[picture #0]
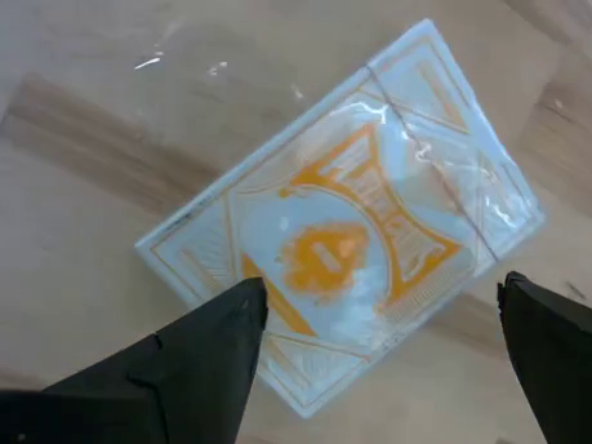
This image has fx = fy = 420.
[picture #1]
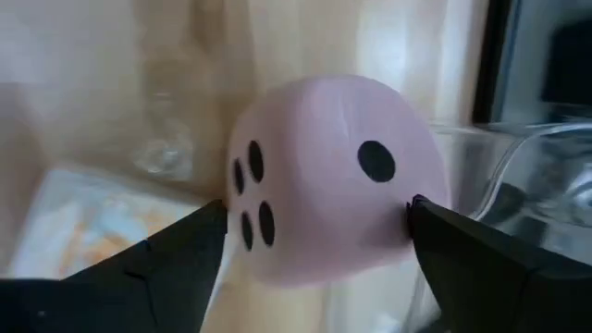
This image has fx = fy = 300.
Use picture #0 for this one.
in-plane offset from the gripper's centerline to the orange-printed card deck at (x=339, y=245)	13 millimeters to the left, 11 millimeters up
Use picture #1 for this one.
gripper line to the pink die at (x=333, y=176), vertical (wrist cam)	18 millimeters up
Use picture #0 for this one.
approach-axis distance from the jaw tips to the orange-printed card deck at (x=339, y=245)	11 millimeters
